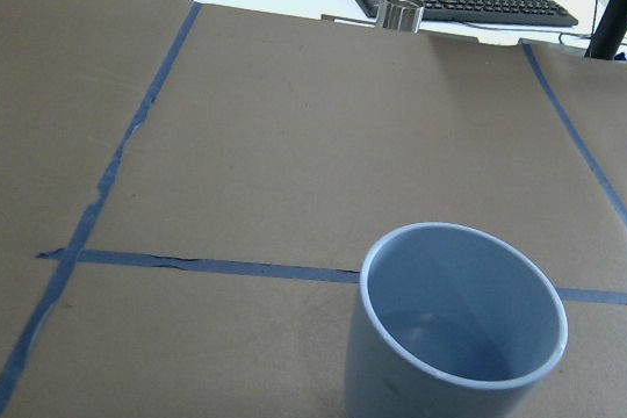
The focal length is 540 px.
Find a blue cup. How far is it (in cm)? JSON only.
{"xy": [460, 325], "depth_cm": 25.2}
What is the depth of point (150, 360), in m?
0.28
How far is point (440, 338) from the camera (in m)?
0.26
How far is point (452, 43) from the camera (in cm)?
64.9
